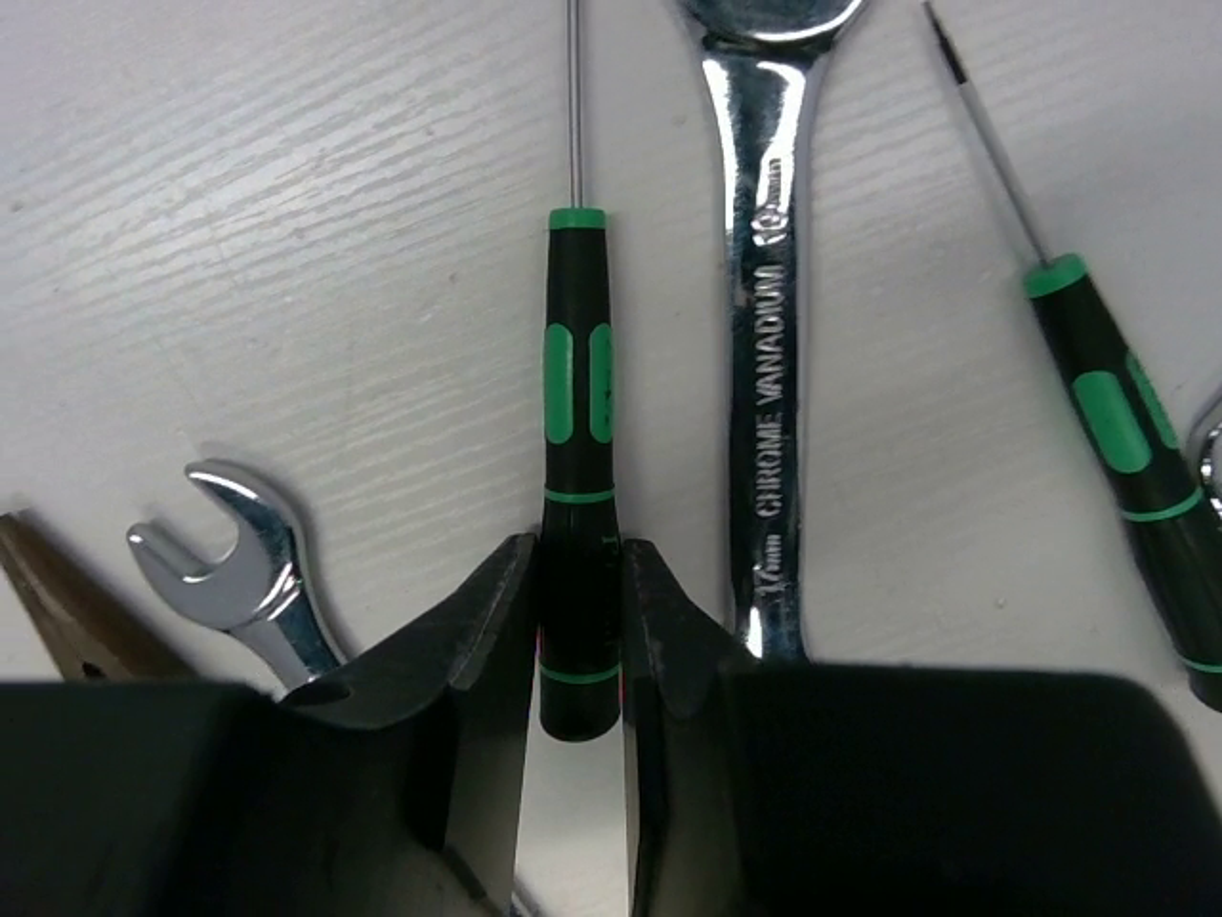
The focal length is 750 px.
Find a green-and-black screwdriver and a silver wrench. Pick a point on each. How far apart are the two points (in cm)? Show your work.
Green-and-black screwdriver: at (579, 543), depth ≈ 13.8 cm
Silver wrench: at (252, 597), depth ≈ 14.9 cm
Gap in the image plane ≈ 6.7 cm
Depth gap = 14.9 − 13.8 = 1.1 cm
Straight-line distance = √(gap in the image plane² + depth gap²) = √(6.7² + 1.1²) = 6.8 cm
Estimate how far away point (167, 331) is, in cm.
13.6
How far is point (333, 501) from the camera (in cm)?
14.6
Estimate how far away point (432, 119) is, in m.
0.125
